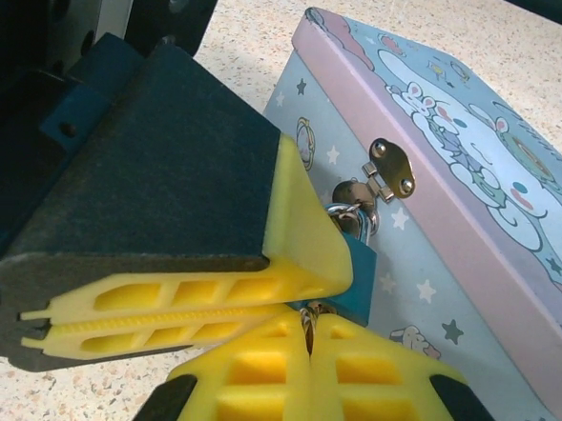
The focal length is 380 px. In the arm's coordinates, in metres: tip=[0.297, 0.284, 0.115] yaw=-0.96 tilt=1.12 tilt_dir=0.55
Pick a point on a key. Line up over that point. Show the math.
Key: at (306, 317)
Where the gripper would land: (284, 402)
Gap right in the image ≈ -0.002 m
Gap up in the image ≈ 0.002 m
Image right, in the arm's axes = (cos(yaw), sin(yaw)) = (cos(-0.96), sin(-0.96)) = (0.574, -0.819)
Image up, in the arm's axes = (-sin(yaw), cos(yaw)) = (0.819, 0.574)
Move = gap right × image right + gap up × image up = -0.002 × (0.574, -0.819) + 0.002 × (0.819, 0.574) = (0.000, 0.003) m
Target = tip + move = (0.297, 0.284) + (0.000, 0.003) = (0.297, 0.287) m
Distance to move = √(0.000² + 0.003²) = 0.003 m
Already lined up (within 0.02 m)? 0.003 < 0.02, so yes
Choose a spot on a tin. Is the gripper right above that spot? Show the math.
Tin: at (477, 249)
Where the gripper would land: (284, 402)
Gap right in the image ≈ 0.045 m
Gap up in the image ≈ 0.022 m
Image right, in the arm's axes = (cos(yaw), sin(yaw)) = (cos(-0.96), sin(-0.96)) = (0.574, -0.819)
Image up, in the arm's axes = (-sin(yaw), cos(yaw)) = (0.819, 0.574)
Move = gap right × image right + gap up × image up = 0.045 × (0.574, -0.819) + 0.022 × (0.819, 0.574) = (0.044, -0.024) m
Target = tip + move = (0.297, 0.284) + (0.044, -0.024) = (0.341, 0.260) m
Distance to move = √(0.044² + (-0.024)²) = 0.050 m
Lined up (within 0.02 m)? 0.050 ≥ 0.02, so no
